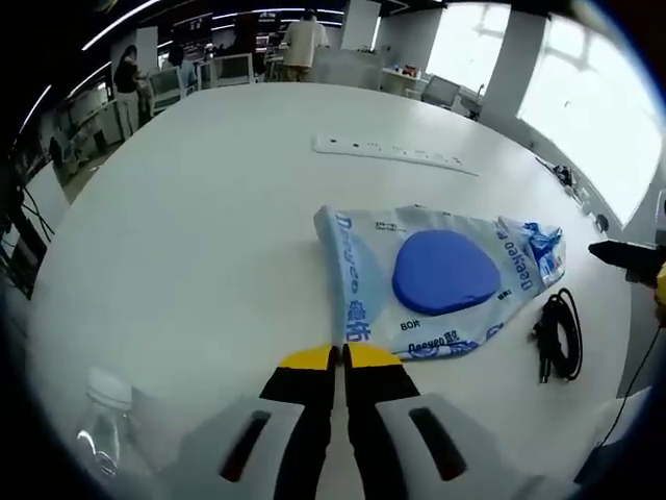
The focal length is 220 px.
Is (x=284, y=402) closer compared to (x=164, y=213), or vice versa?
(x=284, y=402)

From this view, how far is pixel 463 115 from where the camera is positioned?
6.903 feet

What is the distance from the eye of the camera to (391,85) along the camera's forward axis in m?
2.604

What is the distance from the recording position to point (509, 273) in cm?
17.1

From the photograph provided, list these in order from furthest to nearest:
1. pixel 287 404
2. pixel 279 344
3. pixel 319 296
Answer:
pixel 319 296 > pixel 279 344 > pixel 287 404

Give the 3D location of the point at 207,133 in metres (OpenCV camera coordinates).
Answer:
(-0.223, -0.191, 0.284)

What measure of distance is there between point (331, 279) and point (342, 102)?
498 mm

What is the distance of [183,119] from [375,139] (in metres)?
0.427

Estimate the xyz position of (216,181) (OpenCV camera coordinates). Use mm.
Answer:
(-135, -72, 206)

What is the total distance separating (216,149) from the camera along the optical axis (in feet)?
0.823

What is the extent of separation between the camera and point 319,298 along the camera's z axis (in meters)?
0.144

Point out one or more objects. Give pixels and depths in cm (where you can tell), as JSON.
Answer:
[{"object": "blue tissue pack", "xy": [539, 242]}, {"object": "white table", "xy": [208, 229], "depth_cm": 16.4}, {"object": "long white power strip", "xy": [393, 152], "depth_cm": 30.3}, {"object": "coiled black cable", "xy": [559, 335]}, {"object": "clear plastic bottle", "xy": [102, 419]}]

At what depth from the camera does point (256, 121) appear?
32.6cm

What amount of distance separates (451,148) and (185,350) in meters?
0.512

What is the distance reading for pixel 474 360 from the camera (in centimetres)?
12.6

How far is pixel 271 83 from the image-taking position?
58.6cm

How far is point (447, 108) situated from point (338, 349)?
113.23 inches

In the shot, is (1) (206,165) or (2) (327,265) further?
(1) (206,165)
